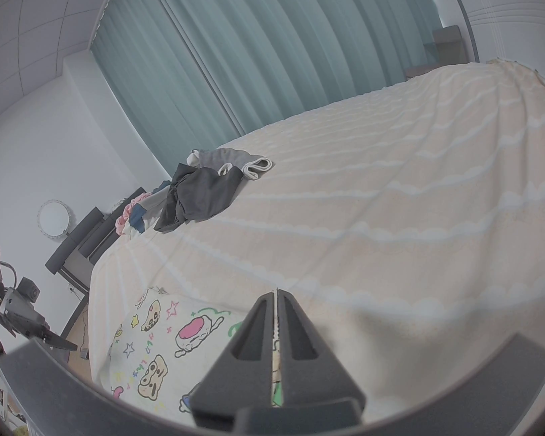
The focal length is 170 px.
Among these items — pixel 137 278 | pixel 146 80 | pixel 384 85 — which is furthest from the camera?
pixel 146 80

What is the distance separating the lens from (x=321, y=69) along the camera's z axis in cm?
89.3

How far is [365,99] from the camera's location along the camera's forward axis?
61.7 centimetres

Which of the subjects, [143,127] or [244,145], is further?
[143,127]

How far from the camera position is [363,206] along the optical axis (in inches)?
8.45

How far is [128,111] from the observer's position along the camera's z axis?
5.512 feet

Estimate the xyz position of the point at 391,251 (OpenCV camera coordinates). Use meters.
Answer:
(0.118, 0.035, 0.152)

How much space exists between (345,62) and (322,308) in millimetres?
1328

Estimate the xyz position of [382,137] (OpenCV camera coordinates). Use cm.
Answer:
(24.0, -16.9, 31.3)

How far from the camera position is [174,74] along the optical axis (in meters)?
1.182

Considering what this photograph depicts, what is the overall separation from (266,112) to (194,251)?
4.333ft

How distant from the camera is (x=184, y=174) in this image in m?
0.528

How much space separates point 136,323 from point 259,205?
302mm

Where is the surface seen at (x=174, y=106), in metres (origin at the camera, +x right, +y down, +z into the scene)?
(-1.050, -1.162, 1.471)

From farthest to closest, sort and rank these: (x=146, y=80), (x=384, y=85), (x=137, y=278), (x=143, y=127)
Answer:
1. (x=143, y=127)
2. (x=146, y=80)
3. (x=384, y=85)
4. (x=137, y=278)

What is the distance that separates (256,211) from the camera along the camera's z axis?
1.130 ft

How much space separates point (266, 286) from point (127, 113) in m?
2.977

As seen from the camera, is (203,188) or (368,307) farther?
(203,188)

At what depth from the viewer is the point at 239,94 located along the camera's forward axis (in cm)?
121.7

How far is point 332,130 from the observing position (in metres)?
0.496

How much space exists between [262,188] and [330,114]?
1.734ft

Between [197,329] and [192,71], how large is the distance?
1.817 metres

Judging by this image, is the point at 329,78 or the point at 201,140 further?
the point at 201,140
